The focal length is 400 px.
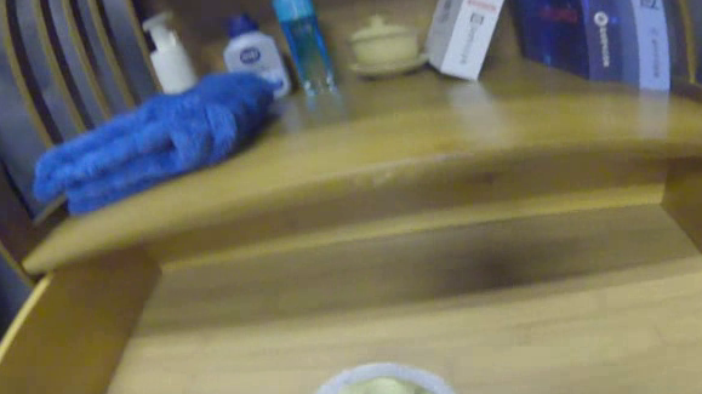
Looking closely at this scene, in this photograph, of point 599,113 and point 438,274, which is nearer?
point 599,113

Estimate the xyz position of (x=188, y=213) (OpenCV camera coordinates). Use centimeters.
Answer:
(-8.8, 0.6, 20.4)

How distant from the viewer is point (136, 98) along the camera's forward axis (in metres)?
0.435

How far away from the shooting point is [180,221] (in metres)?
0.204

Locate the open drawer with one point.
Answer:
[47,377]

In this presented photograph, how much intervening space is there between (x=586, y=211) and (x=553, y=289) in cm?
11.7

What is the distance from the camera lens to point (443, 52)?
0.345m

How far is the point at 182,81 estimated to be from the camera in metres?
0.443

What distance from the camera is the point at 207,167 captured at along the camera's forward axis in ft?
0.874

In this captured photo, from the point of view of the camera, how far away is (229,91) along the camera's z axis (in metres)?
0.279

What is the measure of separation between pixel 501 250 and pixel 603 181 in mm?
125

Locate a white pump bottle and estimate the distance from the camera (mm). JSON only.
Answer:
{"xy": [166, 53], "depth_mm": 417}

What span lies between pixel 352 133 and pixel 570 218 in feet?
0.668

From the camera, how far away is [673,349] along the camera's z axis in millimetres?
168

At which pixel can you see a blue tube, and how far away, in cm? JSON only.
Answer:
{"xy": [306, 44], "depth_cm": 41.3}

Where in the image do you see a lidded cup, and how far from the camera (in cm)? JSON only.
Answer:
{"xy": [387, 44], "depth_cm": 38.3}

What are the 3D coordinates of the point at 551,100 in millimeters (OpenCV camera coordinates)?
(140, -90, 258)

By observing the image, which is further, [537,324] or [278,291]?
[278,291]

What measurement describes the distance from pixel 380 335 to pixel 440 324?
4.1 cm

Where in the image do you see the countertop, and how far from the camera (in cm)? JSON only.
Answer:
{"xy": [449, 144], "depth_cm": 20.2}

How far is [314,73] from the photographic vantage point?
0.433 meters

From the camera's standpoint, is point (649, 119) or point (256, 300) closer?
point (649, 119)

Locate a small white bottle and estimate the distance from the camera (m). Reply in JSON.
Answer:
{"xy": [255, 53], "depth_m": 0.429}
